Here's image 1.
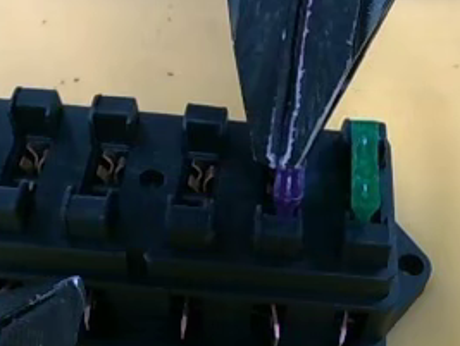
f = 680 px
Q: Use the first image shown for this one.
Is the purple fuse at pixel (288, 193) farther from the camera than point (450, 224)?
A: no
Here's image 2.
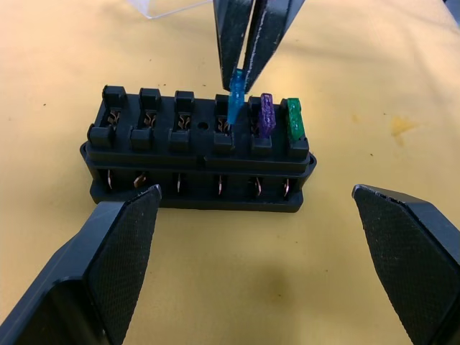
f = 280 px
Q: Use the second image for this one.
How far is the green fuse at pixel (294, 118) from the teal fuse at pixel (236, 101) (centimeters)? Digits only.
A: 2.6
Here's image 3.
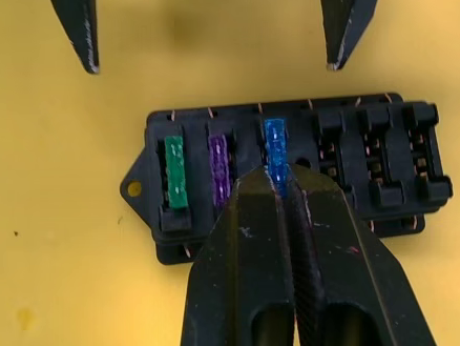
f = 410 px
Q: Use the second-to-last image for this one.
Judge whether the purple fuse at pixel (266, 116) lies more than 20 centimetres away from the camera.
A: no
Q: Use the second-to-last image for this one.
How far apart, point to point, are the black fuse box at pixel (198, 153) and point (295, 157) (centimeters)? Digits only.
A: 4.0
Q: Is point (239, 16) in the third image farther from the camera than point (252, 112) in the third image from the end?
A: yes
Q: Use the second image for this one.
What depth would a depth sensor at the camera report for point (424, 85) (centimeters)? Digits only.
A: 19.8
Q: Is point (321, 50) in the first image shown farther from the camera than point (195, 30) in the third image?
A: no
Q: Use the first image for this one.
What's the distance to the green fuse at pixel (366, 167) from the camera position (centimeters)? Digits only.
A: 11.9
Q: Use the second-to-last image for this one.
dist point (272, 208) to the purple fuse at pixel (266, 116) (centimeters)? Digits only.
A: 4.2
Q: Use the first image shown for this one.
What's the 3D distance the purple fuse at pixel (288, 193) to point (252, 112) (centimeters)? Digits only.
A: 1.7
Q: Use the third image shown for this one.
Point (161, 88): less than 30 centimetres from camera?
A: yes
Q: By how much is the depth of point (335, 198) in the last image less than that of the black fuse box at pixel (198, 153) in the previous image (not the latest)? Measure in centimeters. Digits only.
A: 3.8
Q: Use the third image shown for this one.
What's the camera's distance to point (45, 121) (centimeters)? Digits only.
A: 14.0
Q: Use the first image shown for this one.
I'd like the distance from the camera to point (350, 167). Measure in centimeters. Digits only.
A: 12.2
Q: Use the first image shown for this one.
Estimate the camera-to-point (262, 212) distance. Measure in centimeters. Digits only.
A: 11.4
